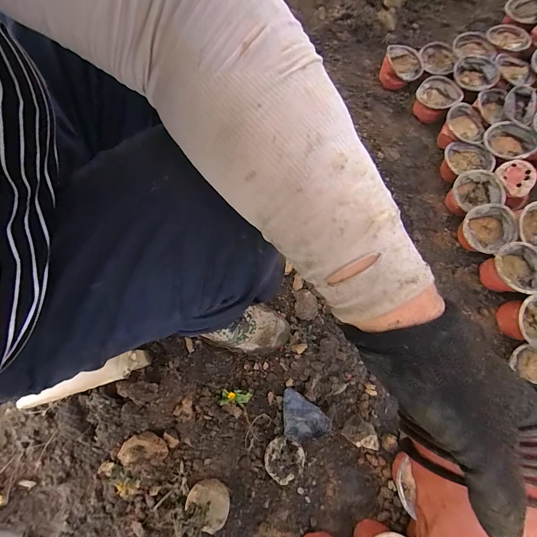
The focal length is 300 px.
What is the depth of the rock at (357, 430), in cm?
52.0
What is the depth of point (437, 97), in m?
0.672
